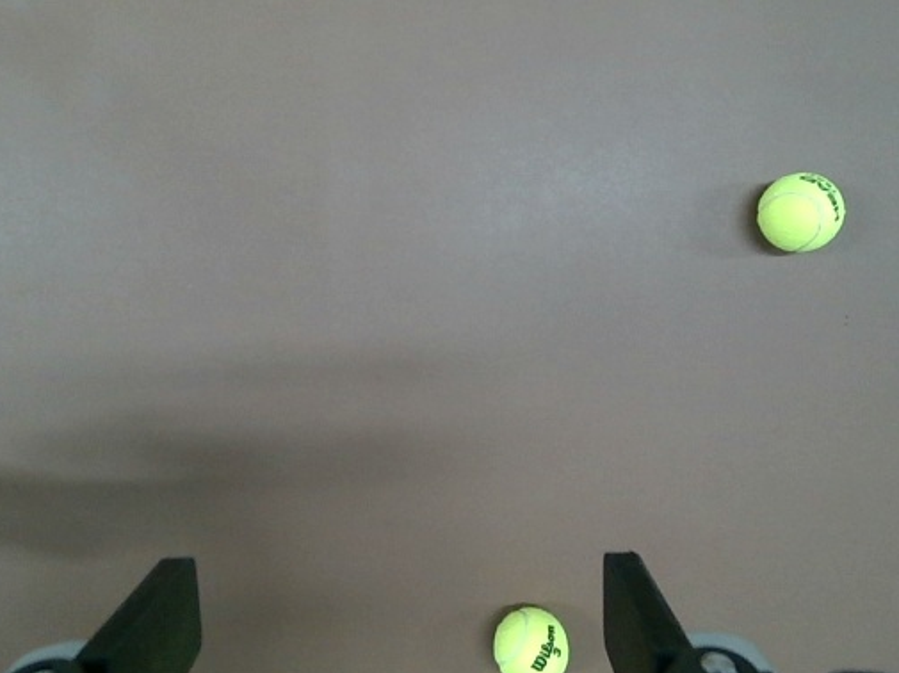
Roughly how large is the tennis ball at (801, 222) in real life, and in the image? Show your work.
Real span ≈ 6.5 cm
Edges: (801, 173), (801, 251)
Span in pixels = 251 - 173 = 78 px
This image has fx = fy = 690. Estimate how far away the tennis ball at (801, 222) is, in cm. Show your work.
Depth = focal length * real span / span in pixels = 690 * 6.5 / 78 = 57.5 cm
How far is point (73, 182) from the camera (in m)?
0.633
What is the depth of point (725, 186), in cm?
61.6
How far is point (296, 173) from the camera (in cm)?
62.6
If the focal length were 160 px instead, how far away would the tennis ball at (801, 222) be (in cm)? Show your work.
Depth = focal length * real span / span in pixels = 160 * 6.5 / 78 = 13.3 cm
